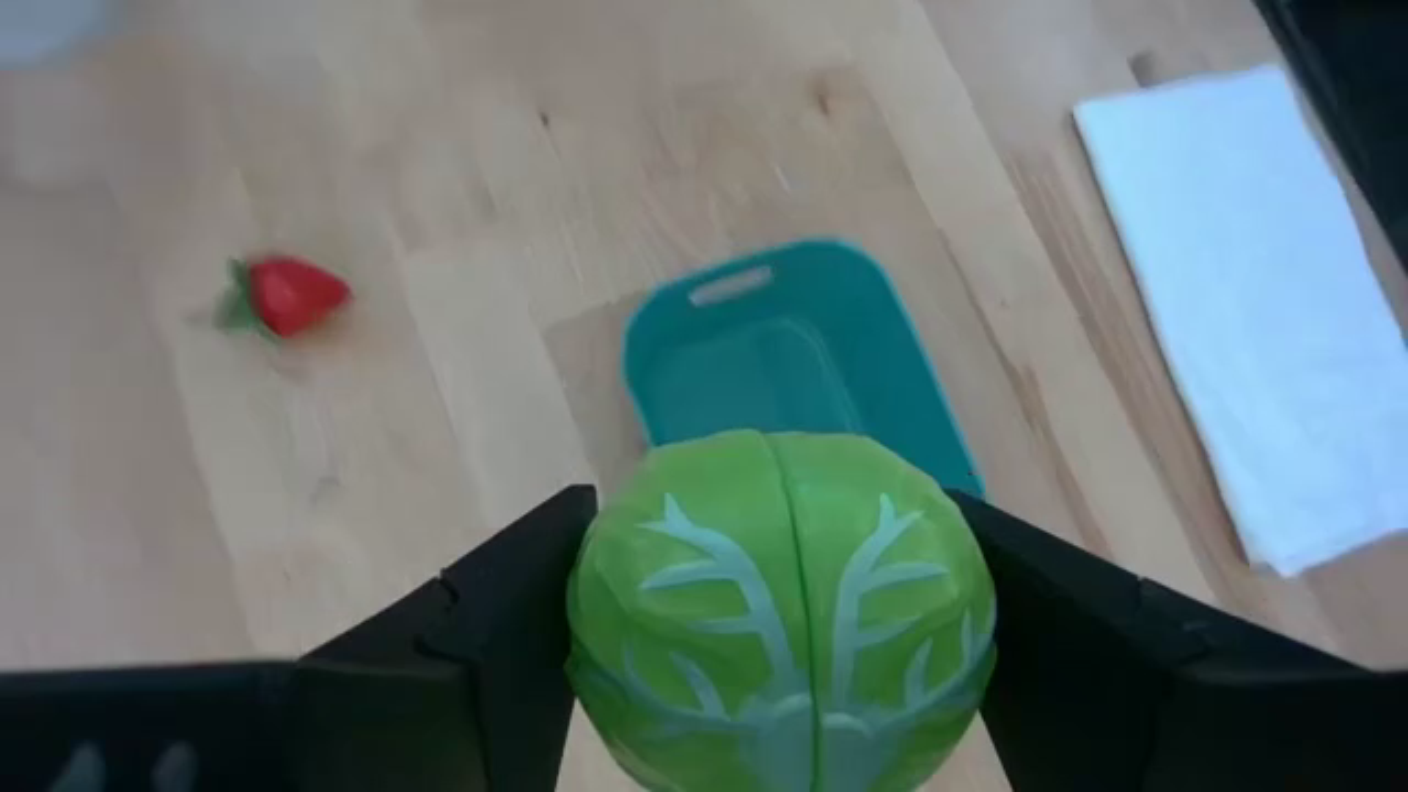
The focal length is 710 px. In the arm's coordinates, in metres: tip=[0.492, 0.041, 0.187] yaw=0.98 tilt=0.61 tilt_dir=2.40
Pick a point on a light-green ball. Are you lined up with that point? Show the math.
Light-green ball: at (784, 606)
Spot straight below the gripper: (775, 527)
Offset right in the picture ≈ -0.007 m
Offset up in the picture ≈ -0.011 m
Picture right, in the arm's axes = (cos(yaw), sin(yaw)) = (cos(0.98), sin(0.98)) = (0.557, 0.830)
Picture up, in the arm's axes = (-sin(yaw), cos(yaw)) = (-0.830, 0.557)
Move = offset right × picture right + offset up × picture up = -0.007 × (0.557, 0.830) + (-0.011) × (-0.830, 0.557) = (0.005, -0.012) m
Target = tip + move = (0.492, 0.041) + (0.005, -0.012) = (0.497, 0.029) m
Distance to move = √(0.005² + (-0.012)²) = 0.013 m
Lined up (within 0.02 m)? 0.013 < 0.02, so yes
